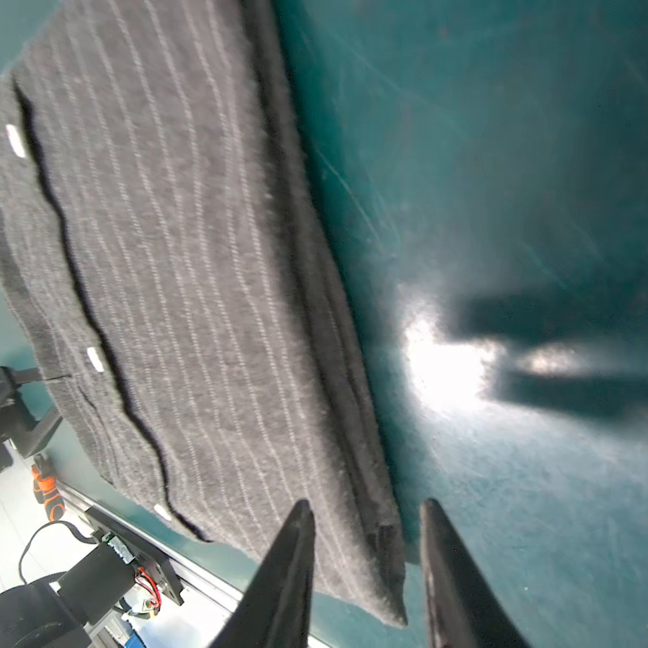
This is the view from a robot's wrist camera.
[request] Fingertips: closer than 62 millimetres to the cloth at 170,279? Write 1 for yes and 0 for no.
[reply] 0
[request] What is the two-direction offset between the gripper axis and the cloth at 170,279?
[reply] 63 millimetres left / 41 millimetres up
